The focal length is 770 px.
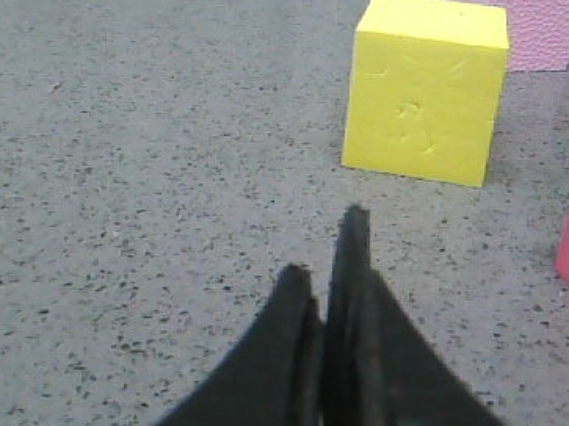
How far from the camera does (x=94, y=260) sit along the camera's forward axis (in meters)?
0.261

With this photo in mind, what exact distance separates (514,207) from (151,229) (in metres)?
0.141

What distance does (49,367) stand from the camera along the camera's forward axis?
0.714 feet

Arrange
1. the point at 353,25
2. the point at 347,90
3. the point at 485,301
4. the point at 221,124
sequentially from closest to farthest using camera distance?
1. the point at 485,301
2. the point at 221,124
3. the point at 347,90
4. the point at 353,25

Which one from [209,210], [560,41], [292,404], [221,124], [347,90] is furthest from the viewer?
[560,41]

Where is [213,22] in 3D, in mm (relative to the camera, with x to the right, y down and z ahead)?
(-45, -121, 485)

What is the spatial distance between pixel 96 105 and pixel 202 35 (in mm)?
118

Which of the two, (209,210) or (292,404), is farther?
(209,210)

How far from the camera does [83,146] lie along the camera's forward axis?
0.330m

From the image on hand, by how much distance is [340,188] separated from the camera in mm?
309

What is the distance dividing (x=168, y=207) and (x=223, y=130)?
0.234ft

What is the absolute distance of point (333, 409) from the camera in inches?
4.22

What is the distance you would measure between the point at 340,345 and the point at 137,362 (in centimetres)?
12.2

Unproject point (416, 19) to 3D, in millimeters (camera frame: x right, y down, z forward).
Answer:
(54, -79, 308)

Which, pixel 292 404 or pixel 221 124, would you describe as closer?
pixel 292 404

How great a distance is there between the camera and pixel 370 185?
0.313 meters

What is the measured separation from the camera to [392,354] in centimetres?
9.2

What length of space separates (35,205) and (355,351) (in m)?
0.215

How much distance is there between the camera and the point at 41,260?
260mm

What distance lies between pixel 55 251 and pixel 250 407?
0.199 meters

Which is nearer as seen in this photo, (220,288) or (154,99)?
(220,288)

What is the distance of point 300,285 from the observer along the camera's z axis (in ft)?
0.378

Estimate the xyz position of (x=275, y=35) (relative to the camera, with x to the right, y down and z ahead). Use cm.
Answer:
(-0.6, -11.0, 47.1)
